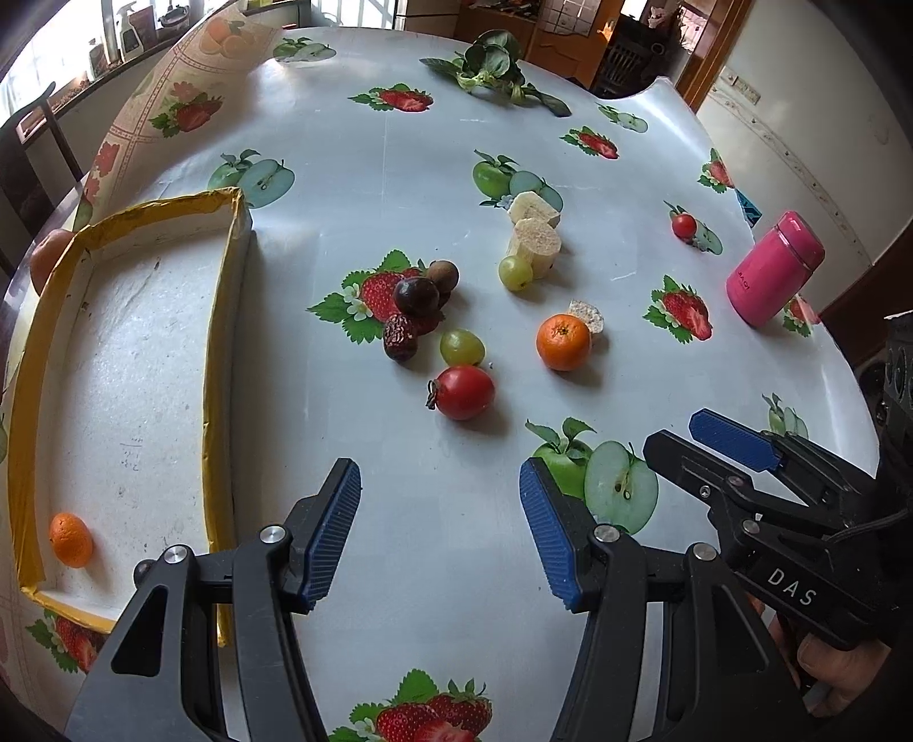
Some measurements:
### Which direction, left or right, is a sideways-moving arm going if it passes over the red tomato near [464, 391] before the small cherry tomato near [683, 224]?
right

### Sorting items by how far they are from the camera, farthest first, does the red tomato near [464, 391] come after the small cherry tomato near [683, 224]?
yes

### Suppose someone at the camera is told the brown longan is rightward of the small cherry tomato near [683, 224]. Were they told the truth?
no

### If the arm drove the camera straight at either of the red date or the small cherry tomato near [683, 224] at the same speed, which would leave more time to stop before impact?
the small cherry tomato

